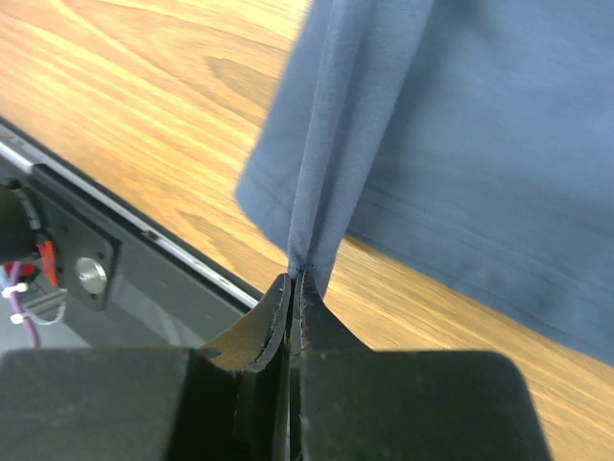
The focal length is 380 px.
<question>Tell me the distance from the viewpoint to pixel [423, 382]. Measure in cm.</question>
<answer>3.2</answer>
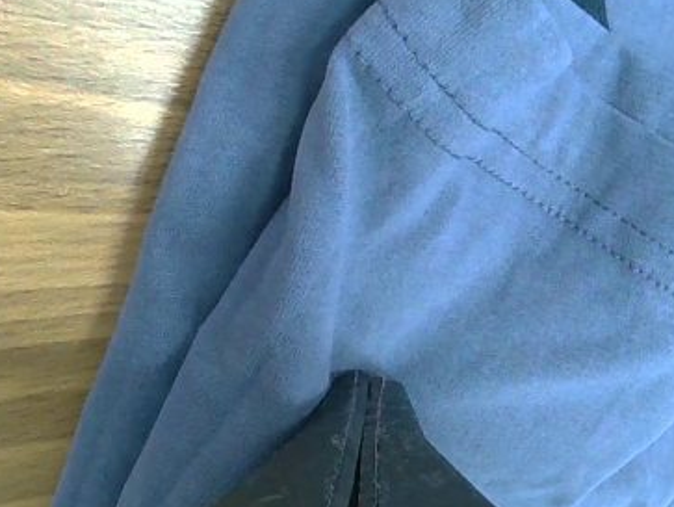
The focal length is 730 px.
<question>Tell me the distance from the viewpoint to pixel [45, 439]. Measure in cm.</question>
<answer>12.4</answer>
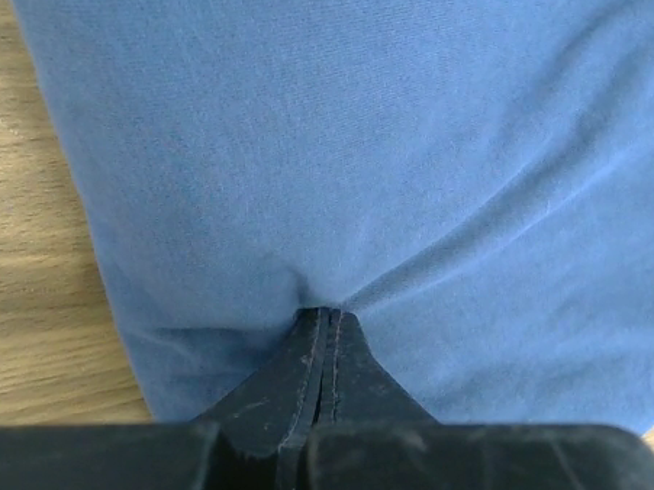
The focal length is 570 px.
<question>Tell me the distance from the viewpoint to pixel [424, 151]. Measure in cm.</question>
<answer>14.5</answer>
